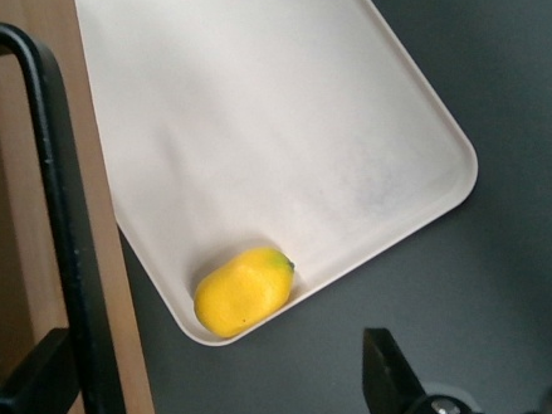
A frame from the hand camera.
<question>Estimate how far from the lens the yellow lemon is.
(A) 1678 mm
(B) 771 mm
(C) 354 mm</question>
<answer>(C)</answer>
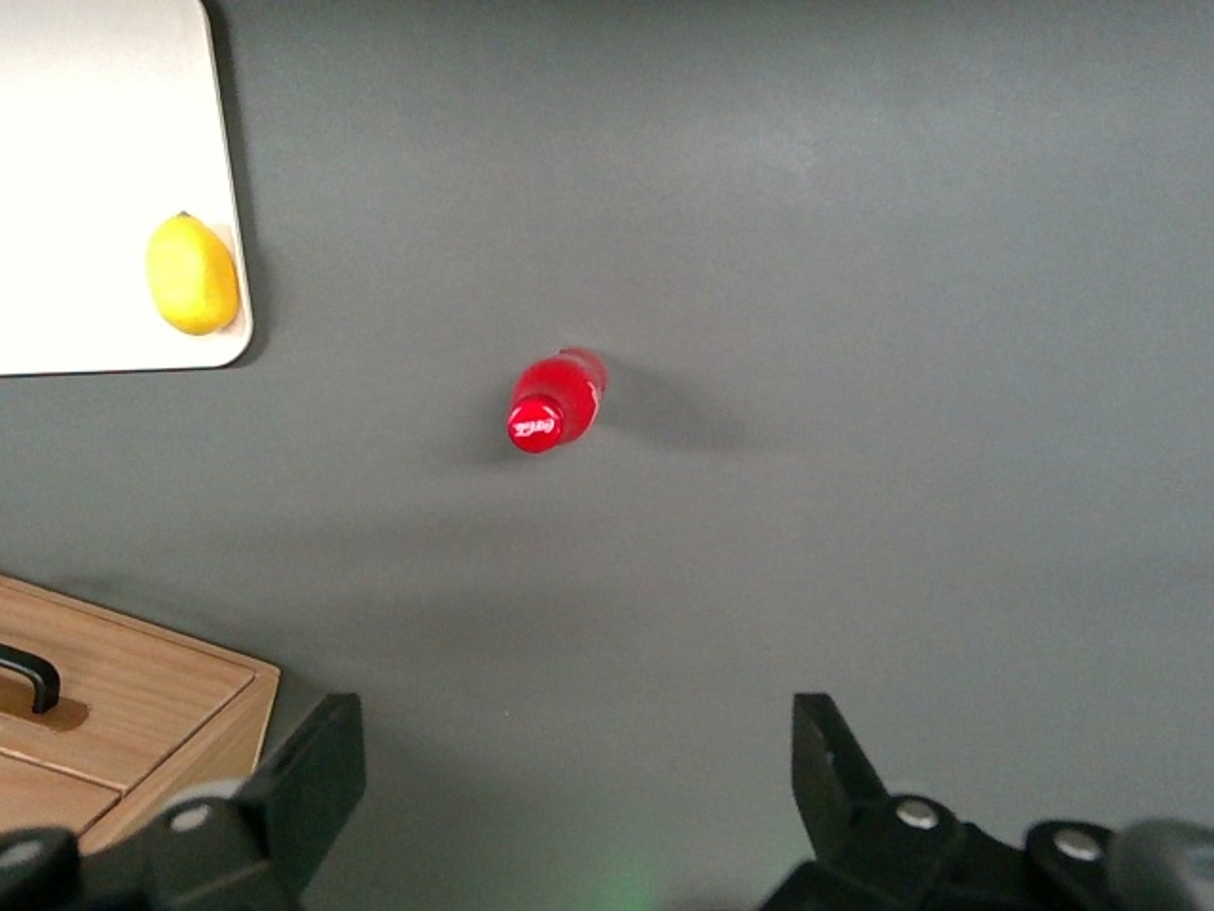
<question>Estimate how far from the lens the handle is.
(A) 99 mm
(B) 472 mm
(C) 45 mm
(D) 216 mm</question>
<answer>(B)</answer>
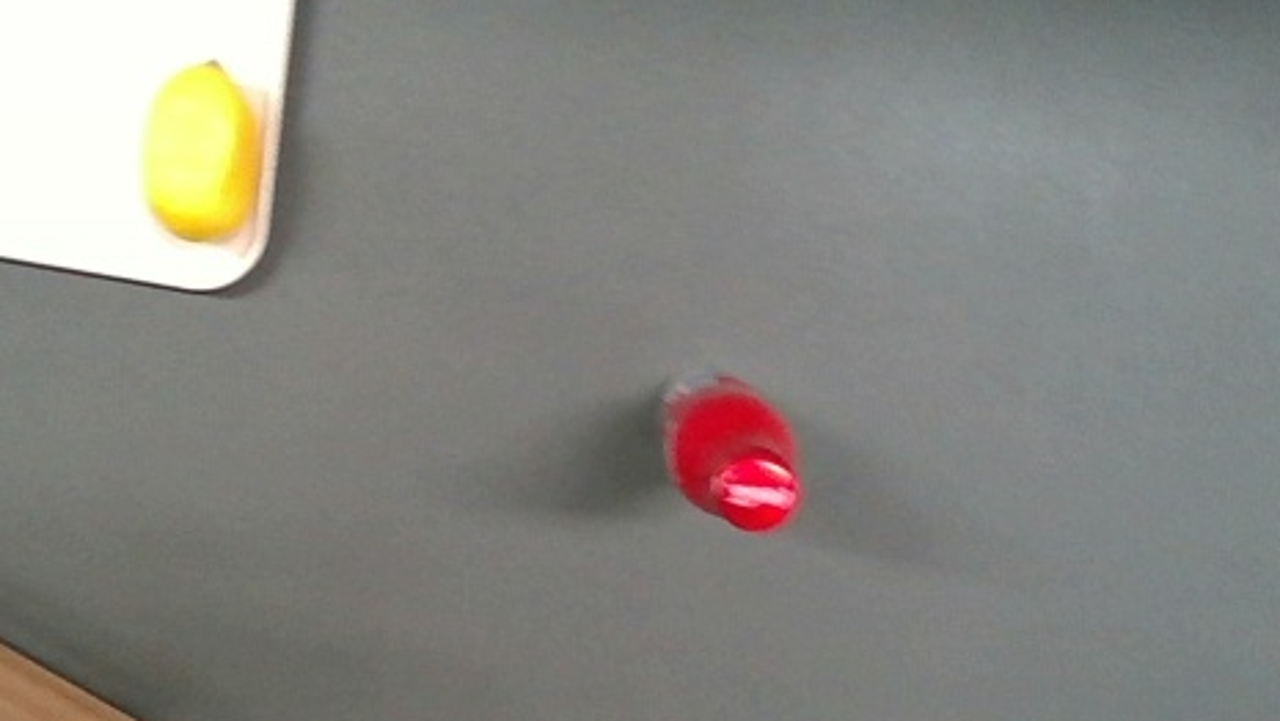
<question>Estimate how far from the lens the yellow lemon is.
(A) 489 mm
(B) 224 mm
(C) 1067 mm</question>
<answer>(A)</answer>
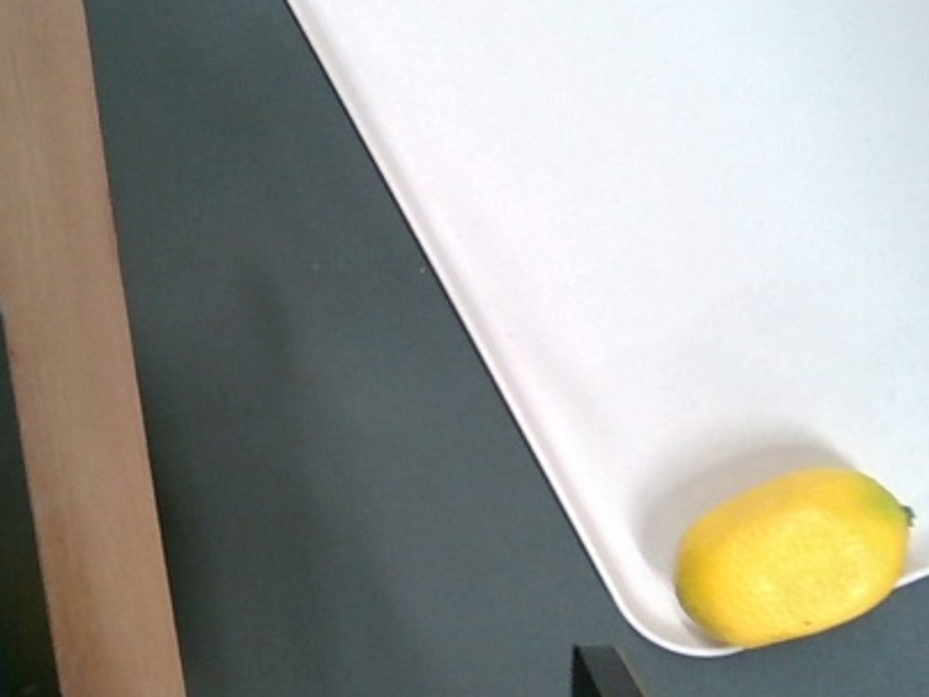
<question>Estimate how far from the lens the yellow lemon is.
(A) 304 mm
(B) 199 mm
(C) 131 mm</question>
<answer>(A)</answer>
